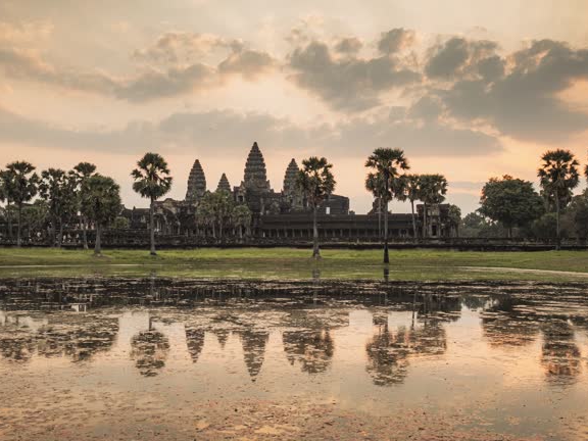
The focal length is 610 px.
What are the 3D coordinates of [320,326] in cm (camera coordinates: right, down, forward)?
(67, 274, 1590)

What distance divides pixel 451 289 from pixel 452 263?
30.7 metres

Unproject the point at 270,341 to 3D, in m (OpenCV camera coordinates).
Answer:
(-0.53, 2.66, 13.47)

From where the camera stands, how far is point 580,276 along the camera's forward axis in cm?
3887

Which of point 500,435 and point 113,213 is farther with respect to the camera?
point 113,213

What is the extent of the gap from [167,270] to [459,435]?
4092cm

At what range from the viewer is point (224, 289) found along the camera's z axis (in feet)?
88.7

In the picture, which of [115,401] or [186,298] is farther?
[186,298]

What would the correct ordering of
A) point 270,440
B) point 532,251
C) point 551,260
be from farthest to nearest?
point 532,251 → point 551,260 → point 270,440

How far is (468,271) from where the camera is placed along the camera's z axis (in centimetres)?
4610

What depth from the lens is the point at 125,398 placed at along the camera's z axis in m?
8.71

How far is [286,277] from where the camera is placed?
3706 cm

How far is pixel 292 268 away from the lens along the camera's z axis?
48468 mm

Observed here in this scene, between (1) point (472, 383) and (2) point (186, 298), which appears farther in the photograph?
(2) point (186, 298)

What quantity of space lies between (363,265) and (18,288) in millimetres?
33156

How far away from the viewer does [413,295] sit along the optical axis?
24790 mm

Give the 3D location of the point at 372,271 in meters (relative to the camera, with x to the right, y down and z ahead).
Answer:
(5.74, 3.72, 45.15)

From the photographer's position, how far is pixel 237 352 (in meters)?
12.2

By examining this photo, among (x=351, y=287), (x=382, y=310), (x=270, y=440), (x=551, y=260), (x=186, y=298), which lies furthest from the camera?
(x=551, y=260)

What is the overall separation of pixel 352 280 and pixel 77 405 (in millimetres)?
26834

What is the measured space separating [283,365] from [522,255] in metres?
60.6

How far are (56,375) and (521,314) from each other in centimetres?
1373

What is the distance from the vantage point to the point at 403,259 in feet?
208
